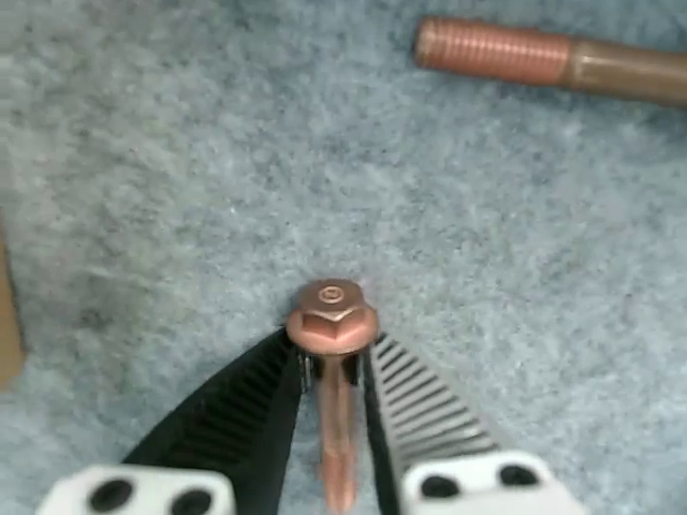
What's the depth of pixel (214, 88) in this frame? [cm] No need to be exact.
It's about 10cm away.
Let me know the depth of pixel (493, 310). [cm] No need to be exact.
Roughly 12cm from the viewpoint.
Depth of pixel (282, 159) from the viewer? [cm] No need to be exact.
That's 10cm.
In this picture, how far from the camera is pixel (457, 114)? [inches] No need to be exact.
Looks like 4in.
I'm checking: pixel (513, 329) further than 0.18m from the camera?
Nope
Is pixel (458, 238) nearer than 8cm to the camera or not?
Nope
